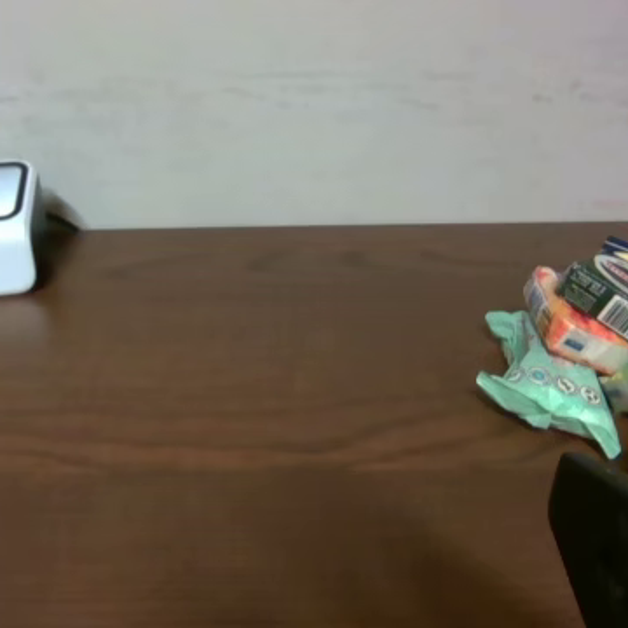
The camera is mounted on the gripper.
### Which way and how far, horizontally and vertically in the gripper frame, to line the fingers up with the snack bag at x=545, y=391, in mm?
It's 175 mm right and 110 mm down in the gripper's frame.

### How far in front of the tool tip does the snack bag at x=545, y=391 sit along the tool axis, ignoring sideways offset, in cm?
About 21.3 cm.

